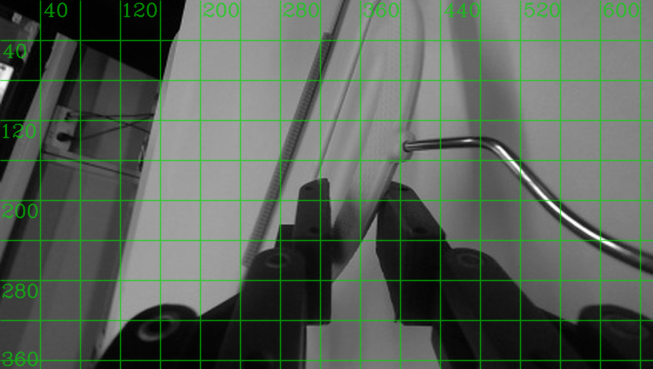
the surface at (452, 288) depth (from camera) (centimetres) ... 7
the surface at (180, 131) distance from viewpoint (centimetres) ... 35
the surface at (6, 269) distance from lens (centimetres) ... 117
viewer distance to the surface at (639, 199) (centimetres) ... 10
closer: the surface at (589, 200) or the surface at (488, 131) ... surface at (589, 200)
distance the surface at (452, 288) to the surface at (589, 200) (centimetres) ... 7
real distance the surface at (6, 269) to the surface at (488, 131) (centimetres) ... 161
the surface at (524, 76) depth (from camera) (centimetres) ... 13
